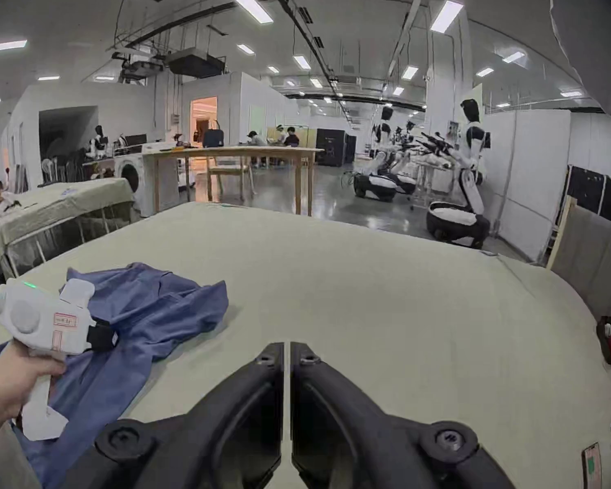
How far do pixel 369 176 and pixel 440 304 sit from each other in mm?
3373

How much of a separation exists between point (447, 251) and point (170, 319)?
37.62 inches

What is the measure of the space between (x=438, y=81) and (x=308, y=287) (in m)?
6.088

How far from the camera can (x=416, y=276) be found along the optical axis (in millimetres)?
628

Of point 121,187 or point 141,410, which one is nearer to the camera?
point 141,410

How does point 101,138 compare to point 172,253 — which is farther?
point 101,138

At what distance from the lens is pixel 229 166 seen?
9.869ft

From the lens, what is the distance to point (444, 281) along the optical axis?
60.9cm

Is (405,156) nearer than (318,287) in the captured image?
No

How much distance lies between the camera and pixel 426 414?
0.820ft

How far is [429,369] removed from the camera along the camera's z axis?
1.080 ft

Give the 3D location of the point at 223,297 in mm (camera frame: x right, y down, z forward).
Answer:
(-163, 107, 435)

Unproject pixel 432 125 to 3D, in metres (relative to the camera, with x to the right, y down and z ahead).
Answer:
(3.001, -2.752, 4.442)

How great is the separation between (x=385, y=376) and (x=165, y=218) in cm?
105.6

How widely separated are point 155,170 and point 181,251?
2062 millimetres

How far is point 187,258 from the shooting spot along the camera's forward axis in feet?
2.033

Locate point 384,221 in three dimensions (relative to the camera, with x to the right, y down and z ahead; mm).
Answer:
(967, -277, 2739)

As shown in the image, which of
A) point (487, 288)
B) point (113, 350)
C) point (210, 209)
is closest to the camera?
point (113, 350)

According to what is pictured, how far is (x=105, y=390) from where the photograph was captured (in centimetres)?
21.2

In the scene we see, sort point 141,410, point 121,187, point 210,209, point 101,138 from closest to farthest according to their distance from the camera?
point 141,410
point 210,209
point 121,187
point 101,138

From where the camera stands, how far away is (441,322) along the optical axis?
44.5 cm

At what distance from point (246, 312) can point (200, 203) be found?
0.951m

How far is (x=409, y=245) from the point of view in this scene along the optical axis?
33.44 inches
